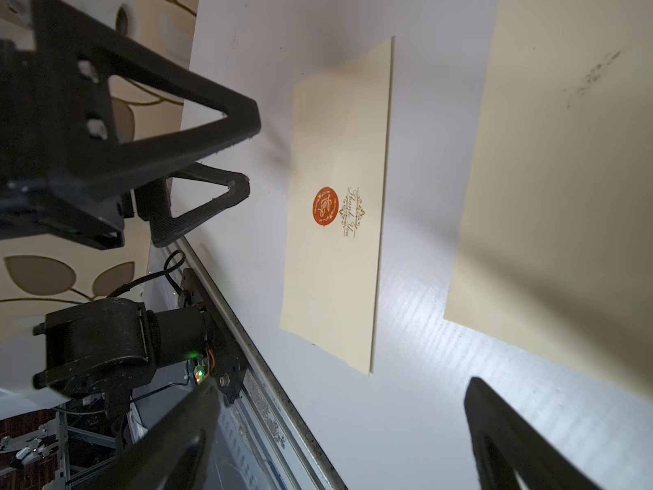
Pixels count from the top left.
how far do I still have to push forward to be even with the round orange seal 15.5 cm
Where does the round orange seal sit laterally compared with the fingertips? left by 1.3 cm
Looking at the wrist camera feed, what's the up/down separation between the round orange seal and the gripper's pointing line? up by 1.0 cm
